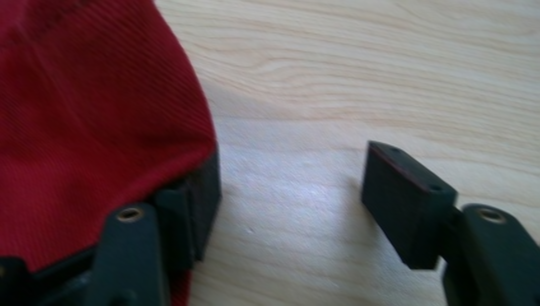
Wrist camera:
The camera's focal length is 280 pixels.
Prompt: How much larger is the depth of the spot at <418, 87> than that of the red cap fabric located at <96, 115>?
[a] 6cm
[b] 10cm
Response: a

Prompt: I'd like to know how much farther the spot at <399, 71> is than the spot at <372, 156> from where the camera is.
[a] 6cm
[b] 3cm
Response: a

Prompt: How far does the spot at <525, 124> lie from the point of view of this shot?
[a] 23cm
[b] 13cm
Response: b

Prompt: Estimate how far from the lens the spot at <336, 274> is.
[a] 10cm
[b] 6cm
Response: a

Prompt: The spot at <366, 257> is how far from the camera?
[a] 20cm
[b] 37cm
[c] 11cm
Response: c

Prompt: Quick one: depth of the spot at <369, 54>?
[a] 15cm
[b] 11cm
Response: a

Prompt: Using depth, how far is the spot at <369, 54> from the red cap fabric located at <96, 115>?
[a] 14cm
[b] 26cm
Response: a

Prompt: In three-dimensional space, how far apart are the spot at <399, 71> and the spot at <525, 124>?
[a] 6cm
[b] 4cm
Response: a

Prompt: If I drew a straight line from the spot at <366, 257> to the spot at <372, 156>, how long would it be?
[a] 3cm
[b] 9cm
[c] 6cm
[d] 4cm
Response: d

